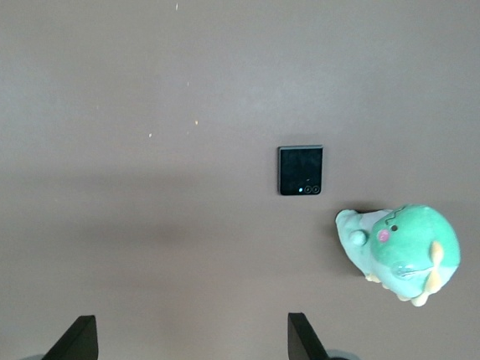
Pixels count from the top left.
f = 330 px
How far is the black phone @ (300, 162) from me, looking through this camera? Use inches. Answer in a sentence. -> The black phone @ (300, 162) sits 21.3 in from the camera.
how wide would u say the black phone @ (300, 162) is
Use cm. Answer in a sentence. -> The black phone @ (300, 162) has a width of 7.1 cm.
